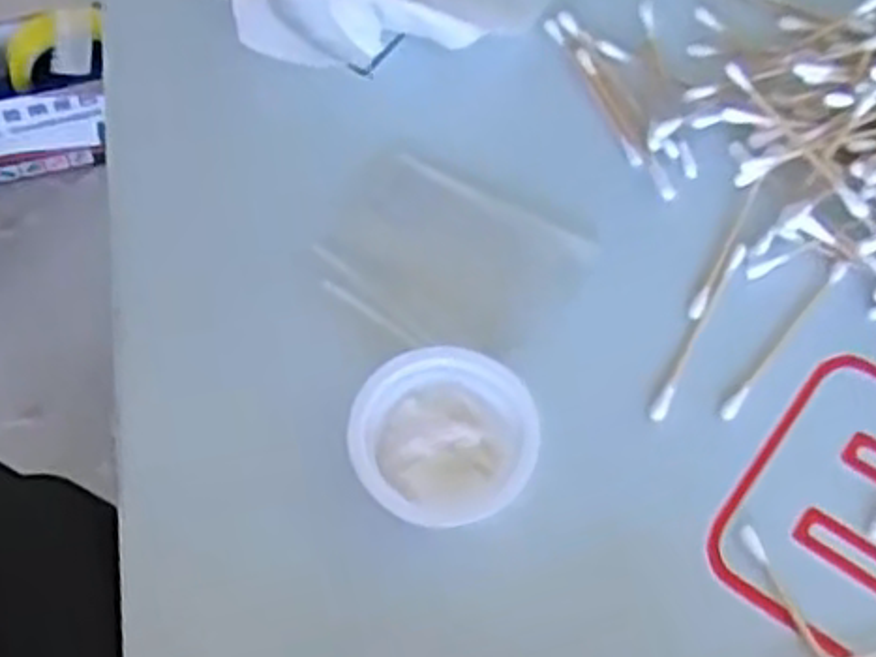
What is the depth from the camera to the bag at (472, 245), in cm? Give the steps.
Edge pixels: (343, 200), (559, 309)
True size across the line of sight ≈ 8.2 cm
Size in the image = √((559 - 343)² + (309 - 200)²) = 242 px
Focal length ≈ 1150 px
Distance = focal length × true size / size in the image = 1150 × 8.2 / 242 = 39.0 cm
